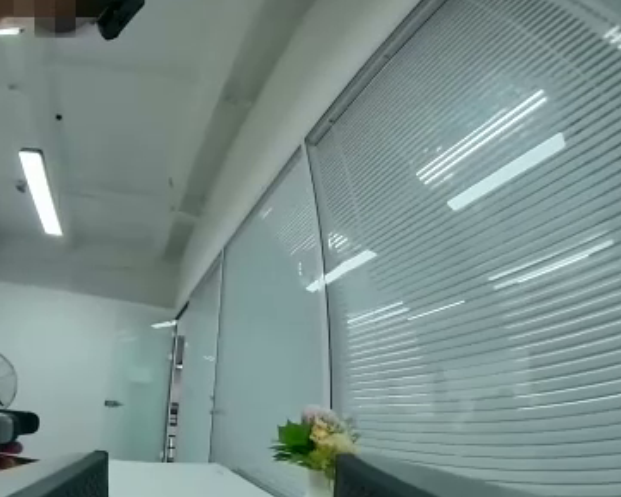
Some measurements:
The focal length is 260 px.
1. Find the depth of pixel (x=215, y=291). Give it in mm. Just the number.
1906
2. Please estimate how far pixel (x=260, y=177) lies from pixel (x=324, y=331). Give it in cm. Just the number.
116.3
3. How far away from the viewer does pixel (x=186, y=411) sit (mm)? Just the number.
1711
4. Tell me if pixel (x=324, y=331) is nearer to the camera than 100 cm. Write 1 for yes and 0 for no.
1
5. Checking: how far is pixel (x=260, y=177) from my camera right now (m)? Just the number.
1.691
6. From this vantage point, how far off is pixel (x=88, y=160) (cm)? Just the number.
199.3
